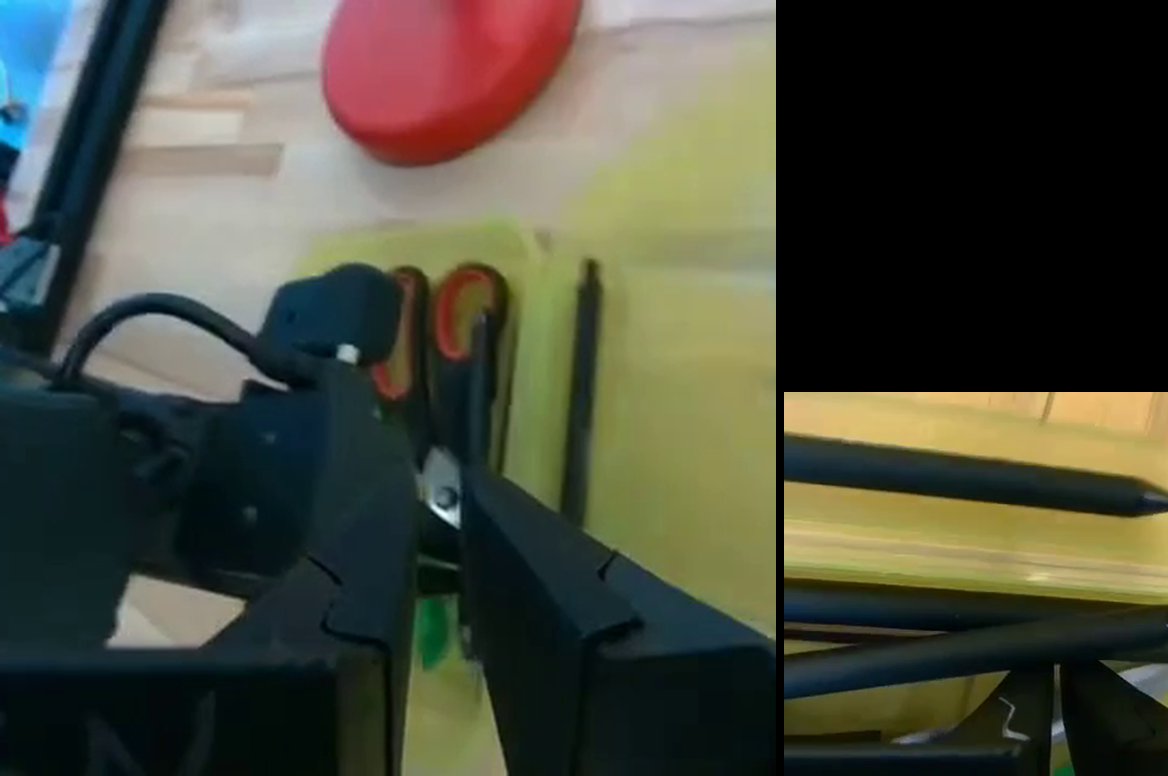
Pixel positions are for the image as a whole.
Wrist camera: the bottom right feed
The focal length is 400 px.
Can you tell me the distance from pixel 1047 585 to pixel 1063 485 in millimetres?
39

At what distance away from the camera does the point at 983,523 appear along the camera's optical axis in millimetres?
129

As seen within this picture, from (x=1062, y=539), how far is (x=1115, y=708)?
0.074 meters

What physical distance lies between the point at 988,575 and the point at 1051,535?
25 millimetres

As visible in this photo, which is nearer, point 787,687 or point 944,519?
point 787,687

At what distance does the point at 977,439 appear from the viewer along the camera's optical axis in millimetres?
134

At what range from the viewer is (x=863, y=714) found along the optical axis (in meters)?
0.121

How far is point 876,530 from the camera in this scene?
12.7 centimetres

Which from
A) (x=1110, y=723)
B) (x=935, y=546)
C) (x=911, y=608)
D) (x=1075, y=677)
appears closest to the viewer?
(x=1110, y=723)

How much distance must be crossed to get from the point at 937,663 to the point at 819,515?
0.064 m

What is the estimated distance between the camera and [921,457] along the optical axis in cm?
9.6

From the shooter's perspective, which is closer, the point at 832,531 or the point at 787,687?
the point at 787,687

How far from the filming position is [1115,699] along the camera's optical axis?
0.225 feet

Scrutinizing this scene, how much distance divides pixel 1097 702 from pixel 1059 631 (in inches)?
1.05

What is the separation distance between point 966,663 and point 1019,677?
0.016 m

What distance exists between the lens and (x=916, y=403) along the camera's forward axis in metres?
0.135

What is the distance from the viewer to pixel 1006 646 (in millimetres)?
92

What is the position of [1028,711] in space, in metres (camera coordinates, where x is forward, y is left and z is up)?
(0.066, -0.009, -0.021)

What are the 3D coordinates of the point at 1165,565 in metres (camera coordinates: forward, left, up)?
(0.133, -0.067, 0.007)

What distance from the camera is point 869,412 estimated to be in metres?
0.134

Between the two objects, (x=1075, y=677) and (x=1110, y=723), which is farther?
(x=1075, y=677)

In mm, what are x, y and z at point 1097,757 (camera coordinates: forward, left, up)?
(66, -21, -30)

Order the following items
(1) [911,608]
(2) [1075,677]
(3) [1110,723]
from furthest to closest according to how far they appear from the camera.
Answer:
(1) [911,608], (2) [1075,677], (3) [1110,723]
